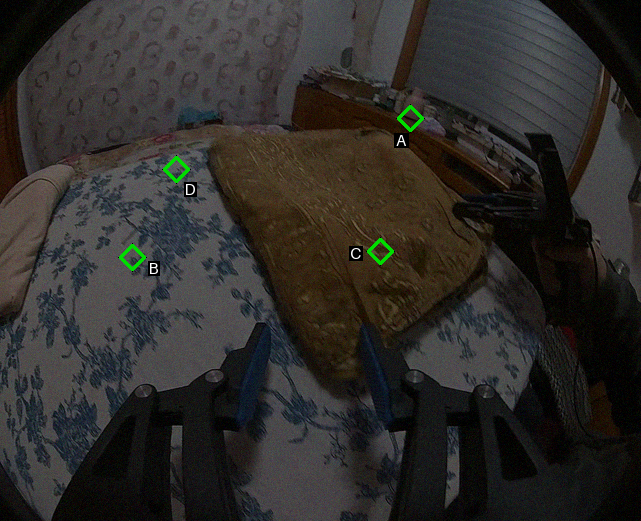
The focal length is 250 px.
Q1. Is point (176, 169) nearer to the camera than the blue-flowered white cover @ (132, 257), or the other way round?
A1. The blue-flowered white cover @ (132, 257).

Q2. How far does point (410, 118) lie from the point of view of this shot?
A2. 134.7 centimeters.

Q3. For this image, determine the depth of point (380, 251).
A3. 15.6 centimeters.

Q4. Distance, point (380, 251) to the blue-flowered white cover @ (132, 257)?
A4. 18.5 centimeters.

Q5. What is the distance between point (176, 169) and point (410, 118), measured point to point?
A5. 163.1 centimeters.

